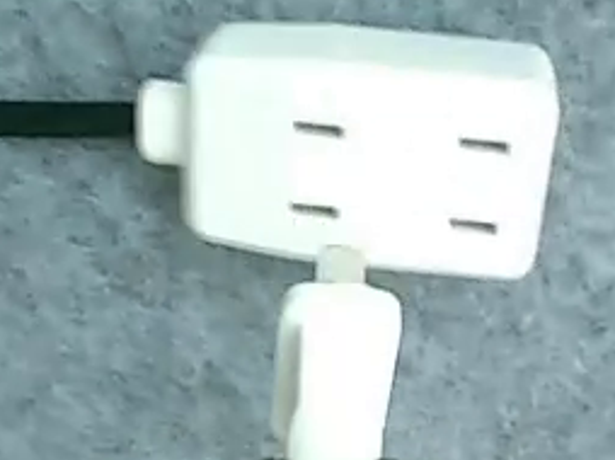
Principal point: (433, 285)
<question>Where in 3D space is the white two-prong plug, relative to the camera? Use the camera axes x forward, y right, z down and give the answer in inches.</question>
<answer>[5.2, -0.5, 0.3]</answer>
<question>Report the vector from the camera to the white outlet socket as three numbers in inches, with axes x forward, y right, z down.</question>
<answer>[6.4, -0.4, -0.7]</answer>
